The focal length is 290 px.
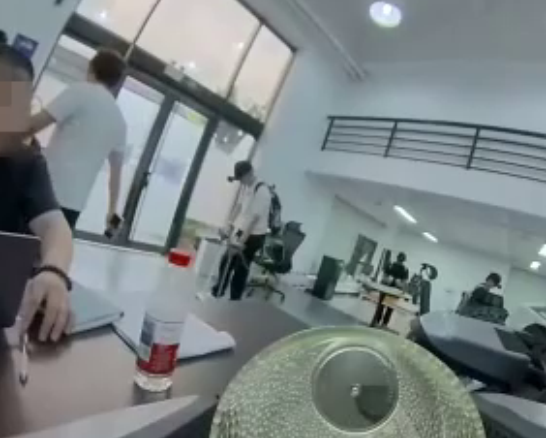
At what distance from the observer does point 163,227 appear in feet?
14.993

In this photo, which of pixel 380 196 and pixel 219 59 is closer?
pixel 219 59

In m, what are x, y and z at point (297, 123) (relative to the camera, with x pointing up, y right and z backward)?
(1.809, 0.414, -5.461)

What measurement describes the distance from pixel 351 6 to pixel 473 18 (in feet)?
6.840

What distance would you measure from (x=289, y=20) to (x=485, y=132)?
3856 millimetres

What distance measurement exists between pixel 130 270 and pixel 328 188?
166.82 inches

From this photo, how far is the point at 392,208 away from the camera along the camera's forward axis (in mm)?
5670

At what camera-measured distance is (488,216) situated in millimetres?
3807

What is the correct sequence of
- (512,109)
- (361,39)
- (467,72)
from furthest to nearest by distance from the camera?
1. (361,39)
2. (467,72)
3. (512,109)

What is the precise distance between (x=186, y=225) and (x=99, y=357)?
4.431 metres

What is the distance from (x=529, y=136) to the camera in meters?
3.276

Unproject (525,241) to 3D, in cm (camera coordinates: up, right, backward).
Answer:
(-27.4, 414.0, -371.9)

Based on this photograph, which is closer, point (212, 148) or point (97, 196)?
point (97, 196)

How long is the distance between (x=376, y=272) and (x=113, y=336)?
5.915 m

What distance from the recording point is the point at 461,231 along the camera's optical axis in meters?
4.713

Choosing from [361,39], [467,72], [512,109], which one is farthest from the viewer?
[361,39]

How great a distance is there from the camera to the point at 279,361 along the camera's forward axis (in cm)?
10.0

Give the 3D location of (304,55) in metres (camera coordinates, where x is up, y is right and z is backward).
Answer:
(3.092, 0.494, -5.238)

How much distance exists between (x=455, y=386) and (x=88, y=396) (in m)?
0.473

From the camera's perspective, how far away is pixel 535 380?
120 mm

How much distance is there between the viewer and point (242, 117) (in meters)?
4.983

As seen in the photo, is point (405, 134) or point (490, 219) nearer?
point (490, 219)

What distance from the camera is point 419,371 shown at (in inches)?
3.44
